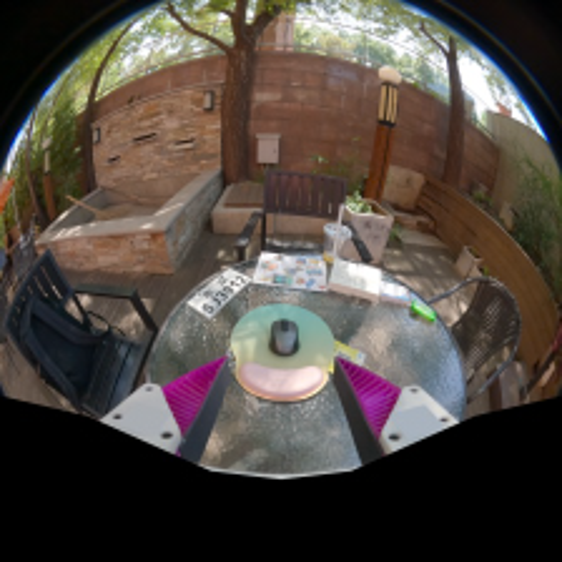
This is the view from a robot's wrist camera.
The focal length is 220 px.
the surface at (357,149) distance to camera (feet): 9.3
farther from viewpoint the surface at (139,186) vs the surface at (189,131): surface at (139,186)
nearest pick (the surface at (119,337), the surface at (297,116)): surface at (119,337)
